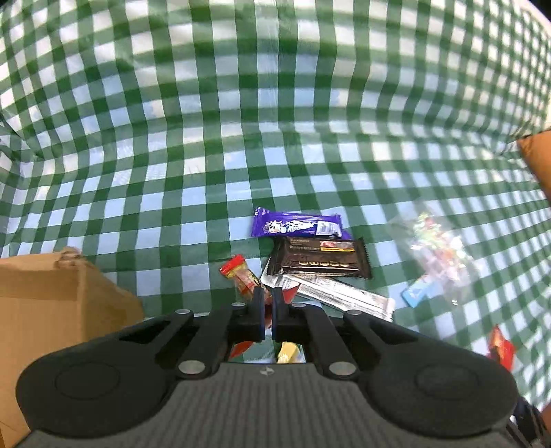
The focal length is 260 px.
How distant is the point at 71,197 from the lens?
32.9 cm

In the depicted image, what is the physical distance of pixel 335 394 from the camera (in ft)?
0.160

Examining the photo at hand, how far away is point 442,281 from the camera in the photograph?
11.37 inches

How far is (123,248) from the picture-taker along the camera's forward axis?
295mm

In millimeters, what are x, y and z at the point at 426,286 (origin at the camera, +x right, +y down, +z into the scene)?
(206, 74, 284)

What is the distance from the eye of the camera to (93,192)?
0.337 metres

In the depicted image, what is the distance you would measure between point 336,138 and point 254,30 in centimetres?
21.6

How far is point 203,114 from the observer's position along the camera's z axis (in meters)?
0.367

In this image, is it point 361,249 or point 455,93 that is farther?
point 455,93

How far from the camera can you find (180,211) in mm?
326

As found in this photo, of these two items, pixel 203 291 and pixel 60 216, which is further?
pixel 60 216

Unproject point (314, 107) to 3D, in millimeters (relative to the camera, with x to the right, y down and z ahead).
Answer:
(75, -202, 384)

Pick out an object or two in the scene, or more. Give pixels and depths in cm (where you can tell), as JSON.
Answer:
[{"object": "small red-yellow candy", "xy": [241, 278], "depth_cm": 27.8}, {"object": "purple bar", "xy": [295, 226], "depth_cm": 29.7}, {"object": "red wrapper", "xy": [501, 347]}, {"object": "dark brown bar", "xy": [320, 264], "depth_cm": 28.1}, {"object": "small blue packet", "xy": [418, 292], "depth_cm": 28.0}, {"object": "cardboard box", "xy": [45, 309]}]

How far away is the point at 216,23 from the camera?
261mm

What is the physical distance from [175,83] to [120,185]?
176 millimetres

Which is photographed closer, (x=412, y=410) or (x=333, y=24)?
(x=412, y=410)

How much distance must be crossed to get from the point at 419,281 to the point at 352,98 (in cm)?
30.7

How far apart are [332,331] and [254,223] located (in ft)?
0.773
